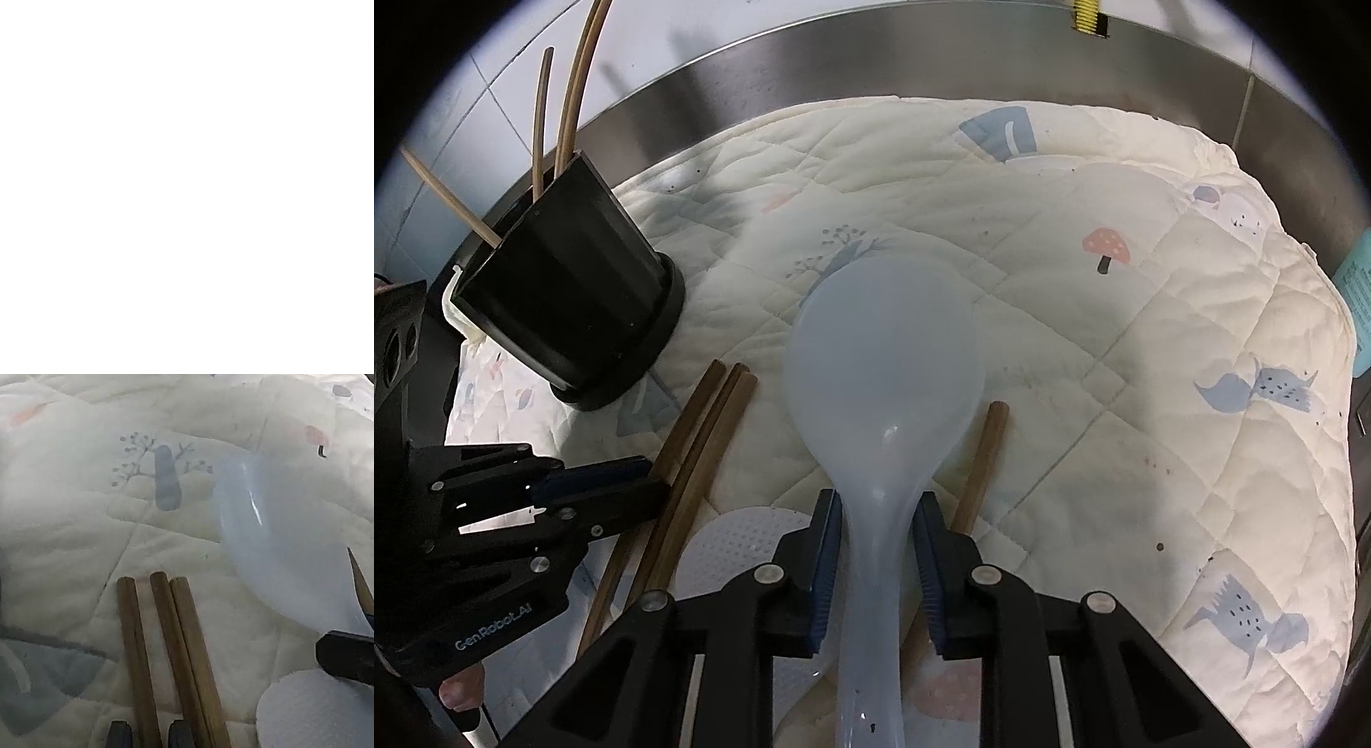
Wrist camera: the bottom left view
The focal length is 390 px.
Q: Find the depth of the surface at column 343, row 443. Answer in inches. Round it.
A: 11
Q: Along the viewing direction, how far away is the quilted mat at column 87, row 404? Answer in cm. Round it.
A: 21
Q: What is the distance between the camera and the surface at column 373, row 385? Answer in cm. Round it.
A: 36
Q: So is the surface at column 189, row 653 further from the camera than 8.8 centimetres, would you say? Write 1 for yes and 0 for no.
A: 1
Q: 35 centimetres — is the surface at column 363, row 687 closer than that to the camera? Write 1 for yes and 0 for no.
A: 1
